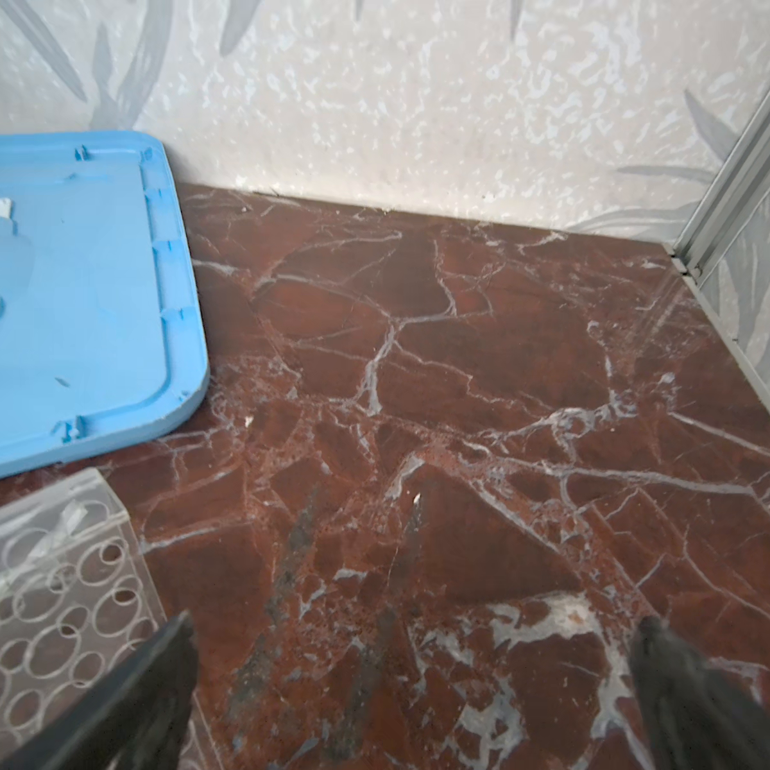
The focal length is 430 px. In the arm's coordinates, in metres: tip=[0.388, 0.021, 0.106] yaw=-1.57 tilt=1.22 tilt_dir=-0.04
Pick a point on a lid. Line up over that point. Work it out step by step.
Lid: at (7, 343)
Where the gripper would land: (376, 715)
Offset right in the image ~ -0.218 m
Offset up in the image ~ 0.162 m
Image right, in the arm's axes = (cos(yaw), sin(yaw)) = (cos(-1.57), sin(-1.57)) = (0.001, -1.000)
Image up, in the arm's axes = (-sin(yaw), cos(yaw)) = (1.000, 0.001)
Move = offset right * image right + offset up * image up = -0.218 * (0.001, -1.000) + 0.162 * (1.000, 0.001) = (0.162, 0.218) m
Goal = tip + move = (0.388, 0.021) + (0.162, 0.218) = (0.550, 0.239) m
Length of the move = sqrt(0.162**2 + 0.218**2) = 0.272 m
Lined up before moving (within 0.02 m)? 0.272 >= 0.02, so no
